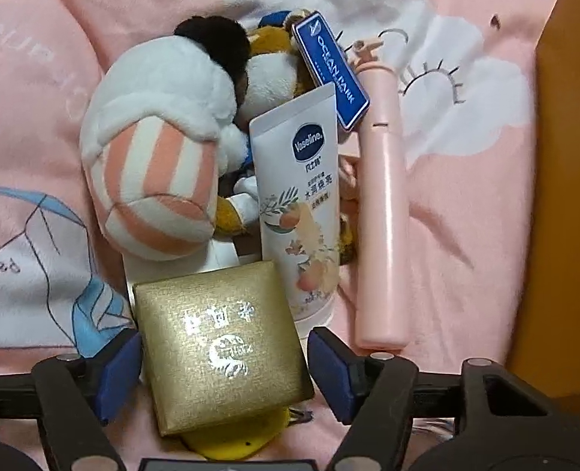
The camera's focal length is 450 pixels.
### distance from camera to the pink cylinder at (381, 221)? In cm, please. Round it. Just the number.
23

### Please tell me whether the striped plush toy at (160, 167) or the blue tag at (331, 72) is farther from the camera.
blue tag

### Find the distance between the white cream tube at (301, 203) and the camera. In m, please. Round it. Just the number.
0.19

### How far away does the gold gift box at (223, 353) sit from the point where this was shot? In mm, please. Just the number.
146

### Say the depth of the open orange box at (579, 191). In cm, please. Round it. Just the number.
20

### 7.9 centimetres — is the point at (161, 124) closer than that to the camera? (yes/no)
no

